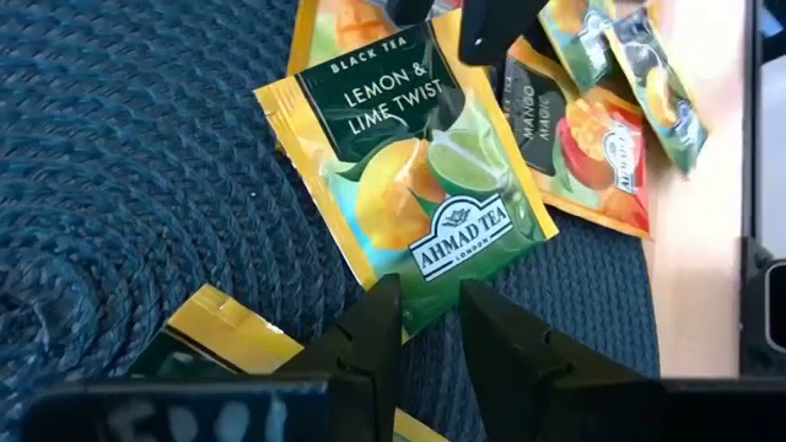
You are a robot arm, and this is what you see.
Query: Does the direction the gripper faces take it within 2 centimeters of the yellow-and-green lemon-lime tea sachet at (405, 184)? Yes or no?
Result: No.
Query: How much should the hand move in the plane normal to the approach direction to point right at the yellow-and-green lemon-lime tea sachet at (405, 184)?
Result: Move 0.8 centimeters to the left and 2.9 centimeters up.
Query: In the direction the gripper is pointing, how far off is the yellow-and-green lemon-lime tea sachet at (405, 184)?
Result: About 0.7 centimeters, forward only.
